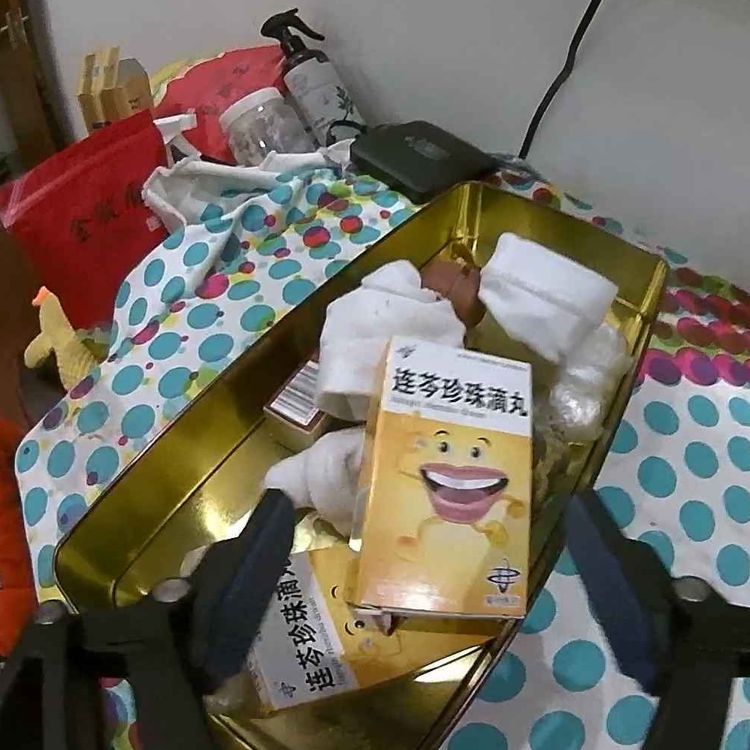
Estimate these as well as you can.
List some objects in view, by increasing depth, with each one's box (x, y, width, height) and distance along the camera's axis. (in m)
1. yellow medicine box: [352, 337, 180, 281]; 0.127 m
2. clear plastic wrapper: [549, 322, 83, 120]; 0.219 m
3. clear plastic jar: [219, 87, 97, 79]; 0.377 m
4. yellow plush toy: [24, 287, 74, 103]; 0.384 m
5. black spray bottle: [261, 8, 103, 139]; 0.411 m
6. red bag: [154, 44, 132, 120]; 0.431 m

